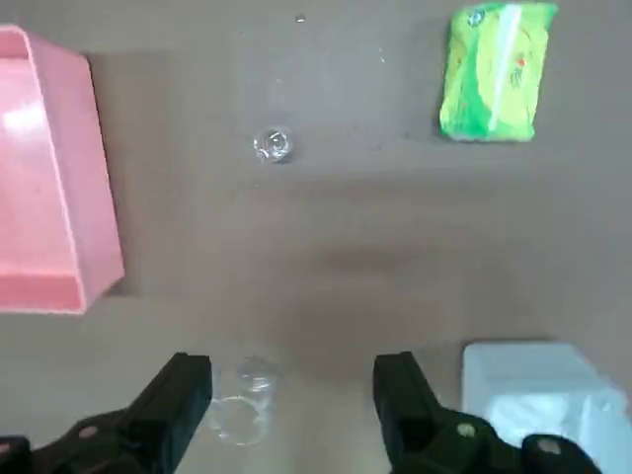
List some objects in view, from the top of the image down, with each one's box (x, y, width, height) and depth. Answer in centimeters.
- green snack packet: [439, 3, 118, 138], 37.9 cm
- pink plastic bin: [0, 26, 123, 288], 56.1 cm
- clear plastic cup: [253, 126, 40, 37], 48.9 cm
- white plastic container: [463, 343, 169, 131], 42.4 cm
- clear plastic cup: [207, 356, 71, 90], 61.3 cm

